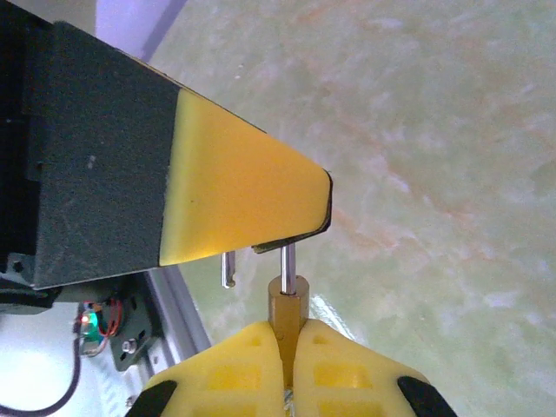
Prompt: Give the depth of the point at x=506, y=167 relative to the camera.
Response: 0.177 m

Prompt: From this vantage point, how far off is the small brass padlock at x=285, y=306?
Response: 0.088 m

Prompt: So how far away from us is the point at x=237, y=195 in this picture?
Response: 0.071 m

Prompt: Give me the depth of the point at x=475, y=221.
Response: 0.181 m

